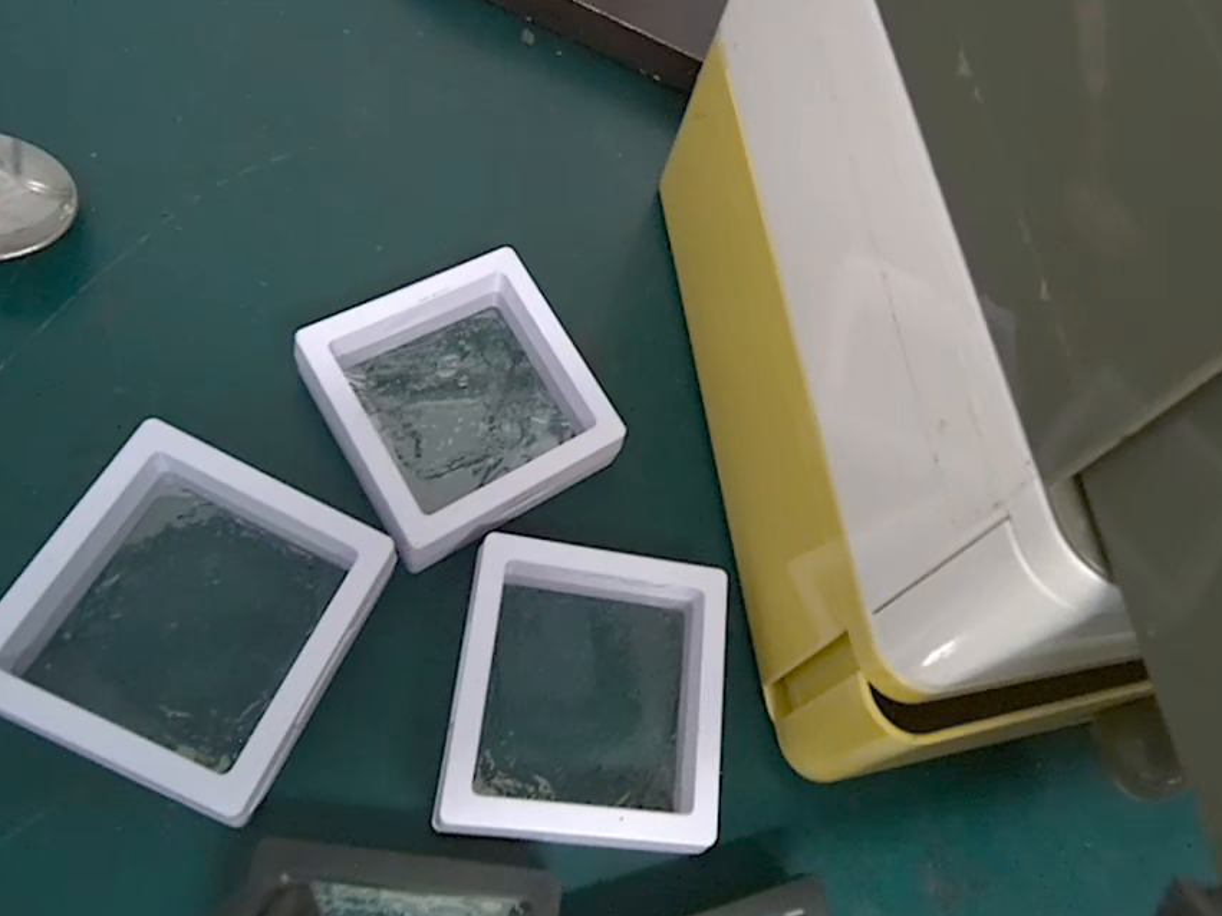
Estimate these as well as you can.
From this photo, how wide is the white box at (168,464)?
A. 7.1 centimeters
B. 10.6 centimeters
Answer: A
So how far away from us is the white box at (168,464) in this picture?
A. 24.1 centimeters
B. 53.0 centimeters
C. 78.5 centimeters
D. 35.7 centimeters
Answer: A
